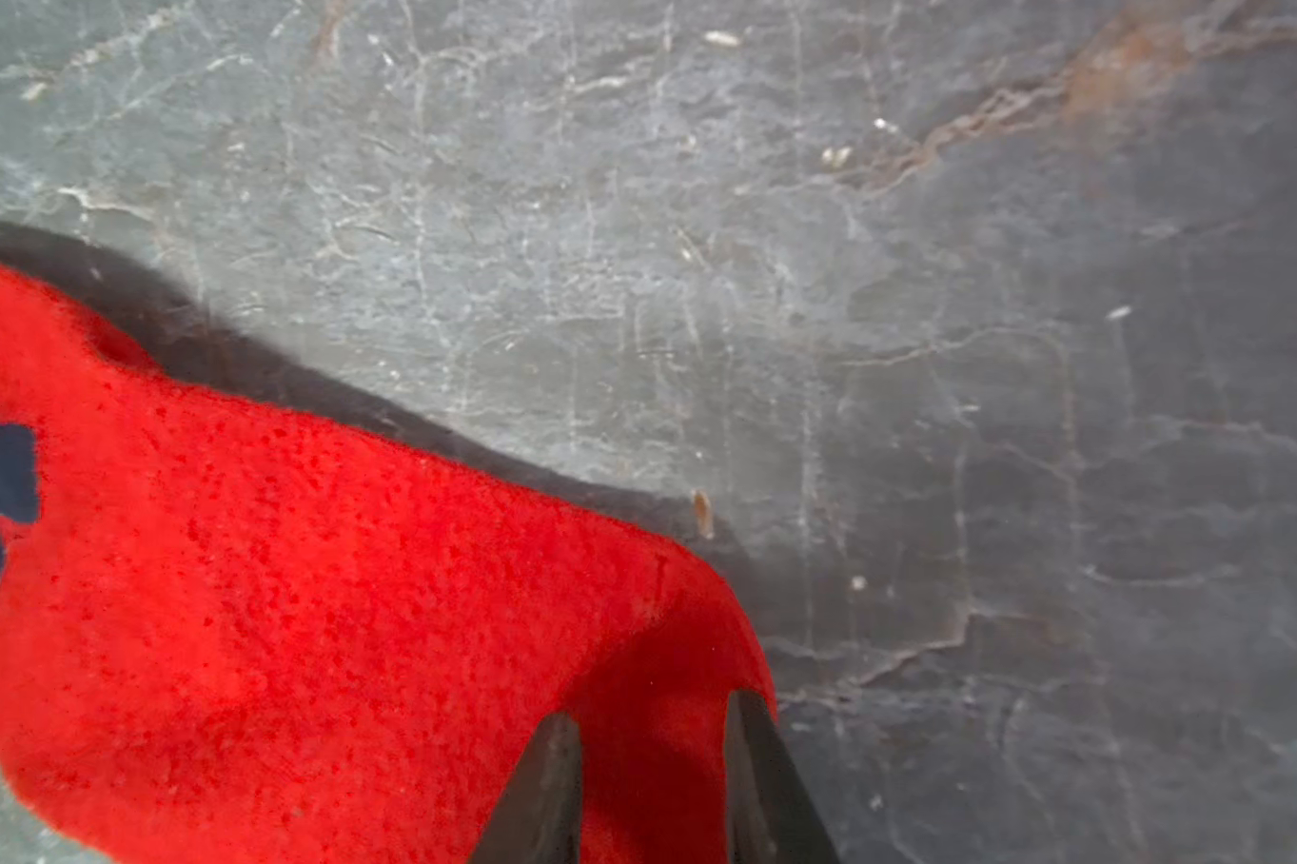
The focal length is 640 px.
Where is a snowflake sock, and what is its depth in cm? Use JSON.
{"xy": [255, 633], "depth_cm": 10.8}
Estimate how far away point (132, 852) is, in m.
0.111
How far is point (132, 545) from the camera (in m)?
0.114
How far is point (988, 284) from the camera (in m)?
0.091
